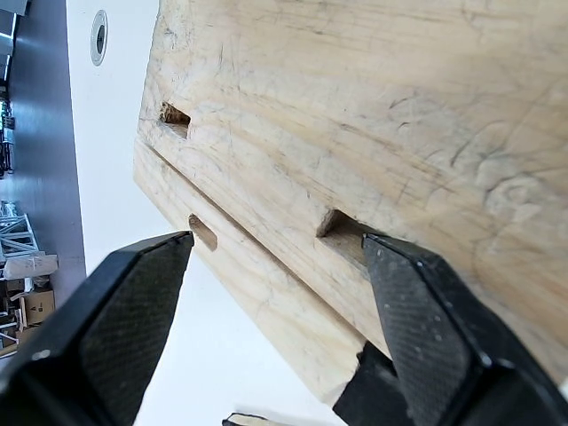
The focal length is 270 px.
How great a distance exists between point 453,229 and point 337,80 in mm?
64

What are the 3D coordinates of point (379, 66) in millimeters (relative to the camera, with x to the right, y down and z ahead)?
(33, -55, 92)

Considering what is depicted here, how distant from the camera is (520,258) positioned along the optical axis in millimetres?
73

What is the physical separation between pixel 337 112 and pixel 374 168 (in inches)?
1.00

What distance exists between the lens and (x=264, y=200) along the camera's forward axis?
0.121 metres

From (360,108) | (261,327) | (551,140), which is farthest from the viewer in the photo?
(261,327)

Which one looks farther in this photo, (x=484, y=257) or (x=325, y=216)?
(x=325, y=216)

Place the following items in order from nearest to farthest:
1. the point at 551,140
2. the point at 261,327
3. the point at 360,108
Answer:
the point at 551,140
the point at 360,108
the point at 261,327

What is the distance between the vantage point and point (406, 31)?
0.288ft

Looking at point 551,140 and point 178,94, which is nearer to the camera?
point 551,140

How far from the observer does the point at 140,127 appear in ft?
0.625

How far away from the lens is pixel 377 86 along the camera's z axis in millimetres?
90

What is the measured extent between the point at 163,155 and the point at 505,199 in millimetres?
172

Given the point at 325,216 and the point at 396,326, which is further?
the point at 325,216

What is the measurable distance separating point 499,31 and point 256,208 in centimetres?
9.9

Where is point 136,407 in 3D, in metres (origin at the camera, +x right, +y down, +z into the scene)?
(-0.037, 0.045, 0.067)

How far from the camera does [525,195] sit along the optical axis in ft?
0.245

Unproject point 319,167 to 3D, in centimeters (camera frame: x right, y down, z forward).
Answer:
(1.4, -2.3, 10.4)

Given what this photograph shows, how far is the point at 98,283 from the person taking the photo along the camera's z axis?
0.060 metres

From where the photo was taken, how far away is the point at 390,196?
0.289 ft

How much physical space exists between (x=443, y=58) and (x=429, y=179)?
3.8cm

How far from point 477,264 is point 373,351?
0.043m

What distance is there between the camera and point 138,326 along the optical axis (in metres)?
0.067
